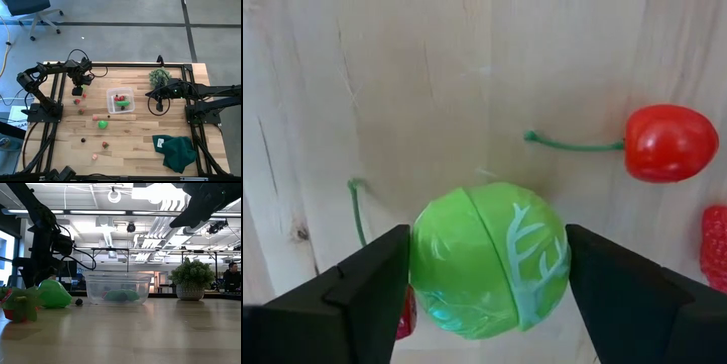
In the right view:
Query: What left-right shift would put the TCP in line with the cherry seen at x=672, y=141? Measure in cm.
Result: Approximately 4.9 cm right.
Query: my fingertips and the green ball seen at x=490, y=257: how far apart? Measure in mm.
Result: It's 21 mm.
